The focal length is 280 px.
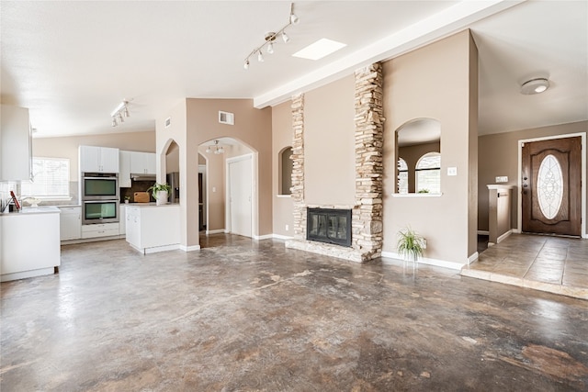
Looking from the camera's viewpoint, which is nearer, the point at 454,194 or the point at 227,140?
the point at 454,194

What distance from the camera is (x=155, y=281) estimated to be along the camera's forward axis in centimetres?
374

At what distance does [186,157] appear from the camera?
568 cm

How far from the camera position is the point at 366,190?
4.70 metres

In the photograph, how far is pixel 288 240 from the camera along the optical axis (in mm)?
6004

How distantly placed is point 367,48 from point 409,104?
3.52ft

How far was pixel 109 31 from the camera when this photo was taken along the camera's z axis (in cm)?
312

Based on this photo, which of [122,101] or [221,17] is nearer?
[221,17]

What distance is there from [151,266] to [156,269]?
0.78ft

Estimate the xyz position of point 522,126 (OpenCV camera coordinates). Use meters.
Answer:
(5.37, -1.64, 6.68)

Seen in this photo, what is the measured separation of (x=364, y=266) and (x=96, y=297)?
3.45 m

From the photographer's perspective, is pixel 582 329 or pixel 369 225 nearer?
pixel 582 329

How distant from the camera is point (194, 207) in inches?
228

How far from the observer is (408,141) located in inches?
340

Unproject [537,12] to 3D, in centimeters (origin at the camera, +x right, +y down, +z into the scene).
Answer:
(276, -208, 321)

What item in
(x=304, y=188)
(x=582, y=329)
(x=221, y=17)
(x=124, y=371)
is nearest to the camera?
(x=124, y=371)

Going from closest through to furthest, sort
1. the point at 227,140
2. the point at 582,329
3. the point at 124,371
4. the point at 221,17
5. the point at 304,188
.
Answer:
the point at 124,371
the point at 582,329
the point at 221,17
the point at 304,188
the point at 227,140

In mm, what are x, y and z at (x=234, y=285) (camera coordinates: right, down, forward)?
(-727, 1105, 3486)

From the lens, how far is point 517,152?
6.90 meters

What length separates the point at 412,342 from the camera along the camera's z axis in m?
2.12

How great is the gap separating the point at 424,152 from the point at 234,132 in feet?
20.1

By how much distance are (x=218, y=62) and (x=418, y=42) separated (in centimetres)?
290

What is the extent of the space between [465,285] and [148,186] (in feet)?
26.9
